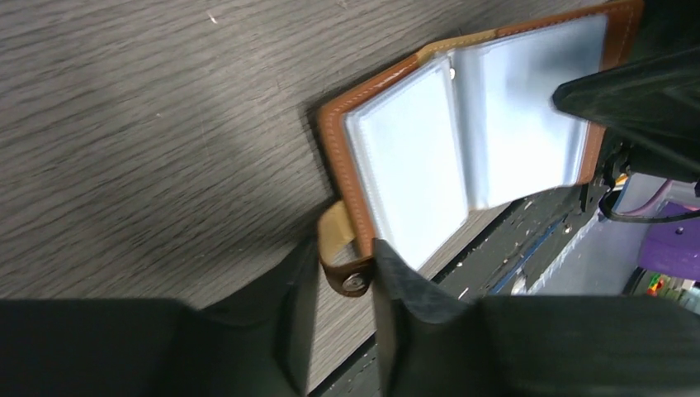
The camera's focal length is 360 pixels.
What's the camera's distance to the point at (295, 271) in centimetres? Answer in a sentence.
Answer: The picture puts the point at (295, 271) at a depth of 10.0 centimetres.
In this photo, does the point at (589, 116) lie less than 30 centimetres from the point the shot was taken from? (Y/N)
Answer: Y.
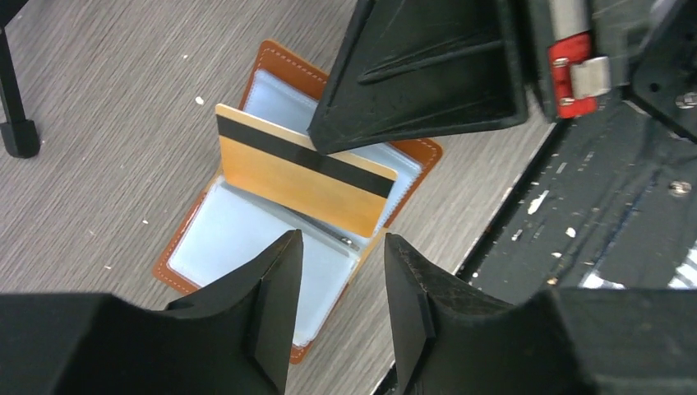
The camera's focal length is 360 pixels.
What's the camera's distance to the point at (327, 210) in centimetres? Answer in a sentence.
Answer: The picture puts the point at (327, 210) at a depth of 17.3 centimetres.
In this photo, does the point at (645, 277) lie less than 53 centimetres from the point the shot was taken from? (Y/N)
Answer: Y.
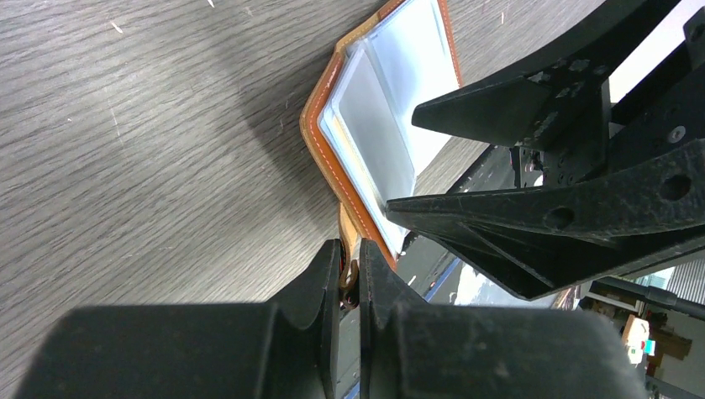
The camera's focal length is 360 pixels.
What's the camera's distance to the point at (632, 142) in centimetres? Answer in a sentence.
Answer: The picture puts the point at (632, 142) at a depth of 13.7 centimetres.
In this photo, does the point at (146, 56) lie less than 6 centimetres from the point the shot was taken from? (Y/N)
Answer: N.
